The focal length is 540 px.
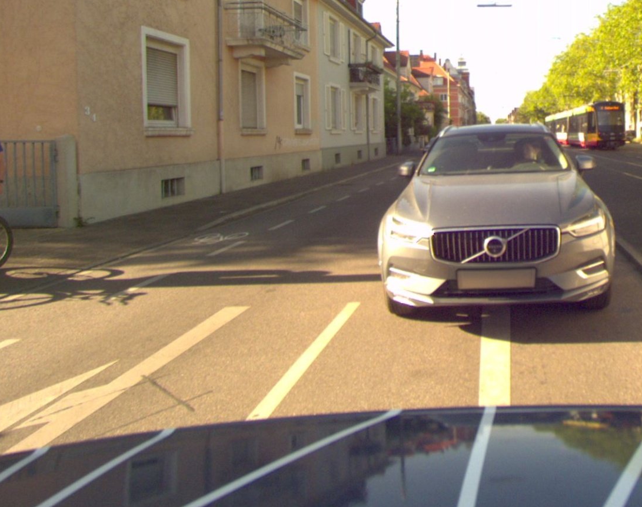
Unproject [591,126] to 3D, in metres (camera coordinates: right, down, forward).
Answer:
(18.25, -8.25, 33.03)

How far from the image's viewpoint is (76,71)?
1065 cm

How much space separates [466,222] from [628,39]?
158 feet

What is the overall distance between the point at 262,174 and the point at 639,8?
40162 millimetres

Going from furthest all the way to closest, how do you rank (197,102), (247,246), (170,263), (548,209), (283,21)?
(283,21) → (197,102) → (247,246) → (170,263) → (548,209)

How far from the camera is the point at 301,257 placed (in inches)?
327

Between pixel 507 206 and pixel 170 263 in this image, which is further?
pixel 170 263

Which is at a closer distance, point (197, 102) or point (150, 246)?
point (150, 246)

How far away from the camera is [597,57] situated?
55678mm

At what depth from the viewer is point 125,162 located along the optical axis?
12.1m

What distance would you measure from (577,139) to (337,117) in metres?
24.0

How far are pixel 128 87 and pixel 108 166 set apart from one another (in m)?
1.66

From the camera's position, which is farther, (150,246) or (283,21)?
(283,21)

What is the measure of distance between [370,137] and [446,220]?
1065 inches

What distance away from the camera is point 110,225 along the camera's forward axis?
463 inches

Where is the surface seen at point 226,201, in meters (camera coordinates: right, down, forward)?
(-2.18, -1.36, 14.80)

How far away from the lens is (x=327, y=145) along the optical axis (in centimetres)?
2358

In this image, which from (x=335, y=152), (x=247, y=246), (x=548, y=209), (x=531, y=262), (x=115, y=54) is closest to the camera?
(x=531, y=262)

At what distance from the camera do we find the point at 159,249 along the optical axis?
9.86m

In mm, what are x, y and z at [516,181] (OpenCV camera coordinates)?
(1900, -651, 5031)

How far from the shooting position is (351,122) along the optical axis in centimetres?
2693

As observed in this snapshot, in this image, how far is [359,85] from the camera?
26.5m

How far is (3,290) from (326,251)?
3.66m
